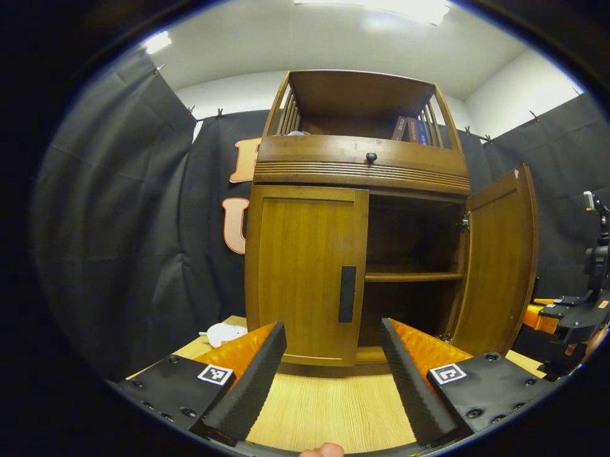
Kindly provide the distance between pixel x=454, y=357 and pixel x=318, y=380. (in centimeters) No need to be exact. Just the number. 56
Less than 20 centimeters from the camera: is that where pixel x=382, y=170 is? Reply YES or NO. NO
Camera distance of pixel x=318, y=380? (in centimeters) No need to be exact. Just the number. 43
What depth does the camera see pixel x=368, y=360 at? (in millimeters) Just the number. 441
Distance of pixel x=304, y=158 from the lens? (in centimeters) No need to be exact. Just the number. 47
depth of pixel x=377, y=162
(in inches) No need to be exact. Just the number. 17
